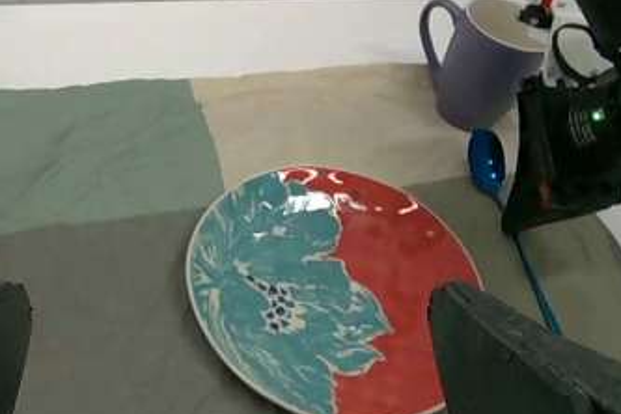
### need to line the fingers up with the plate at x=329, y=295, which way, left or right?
For the plate at x=329, y=295, it's right.

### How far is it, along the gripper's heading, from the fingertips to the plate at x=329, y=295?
The plate at x=329, y=295: 0.20 metres.

